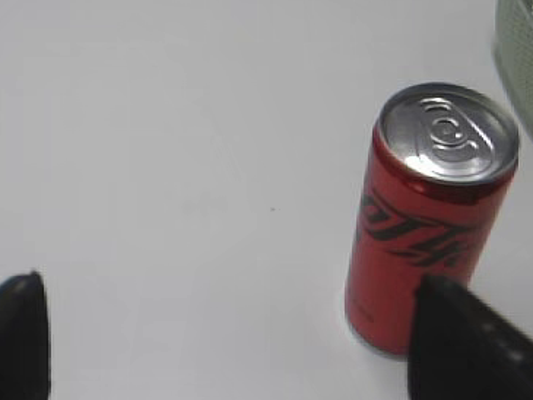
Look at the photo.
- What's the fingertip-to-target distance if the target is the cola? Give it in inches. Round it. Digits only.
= 7
